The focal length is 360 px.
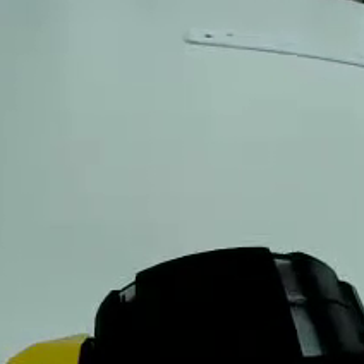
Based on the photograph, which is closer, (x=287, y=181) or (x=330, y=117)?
(x=287, y=181)

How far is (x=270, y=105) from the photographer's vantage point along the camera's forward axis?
12.22 inches

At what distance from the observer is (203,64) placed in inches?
14.23

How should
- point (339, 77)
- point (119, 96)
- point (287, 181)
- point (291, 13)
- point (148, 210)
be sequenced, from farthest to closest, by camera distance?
point (291, 13) > point (339, 77) > point (119, 96) > point (287, 181) > point (148, 210)

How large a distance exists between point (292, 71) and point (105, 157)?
0.807ft

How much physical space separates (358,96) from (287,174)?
17.8 centimetres

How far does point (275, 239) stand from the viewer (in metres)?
0.198

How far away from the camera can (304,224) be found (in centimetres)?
20.8

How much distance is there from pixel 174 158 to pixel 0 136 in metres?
0.130

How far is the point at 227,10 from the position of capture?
1.760 ft

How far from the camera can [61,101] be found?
28.6cm

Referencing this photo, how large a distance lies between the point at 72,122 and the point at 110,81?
71mm

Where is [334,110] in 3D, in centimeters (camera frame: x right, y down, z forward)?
(14.1, -6.7, 31.7)

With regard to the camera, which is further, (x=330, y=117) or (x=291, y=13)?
(x=291, y=13)

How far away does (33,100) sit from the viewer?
28.3 centimetres

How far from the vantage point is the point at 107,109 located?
283 mm

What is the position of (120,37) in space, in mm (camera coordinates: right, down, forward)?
(-76, -167, 401)

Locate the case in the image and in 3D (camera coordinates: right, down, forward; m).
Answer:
(232, 347), at (0.009, 0.035, 0.072)
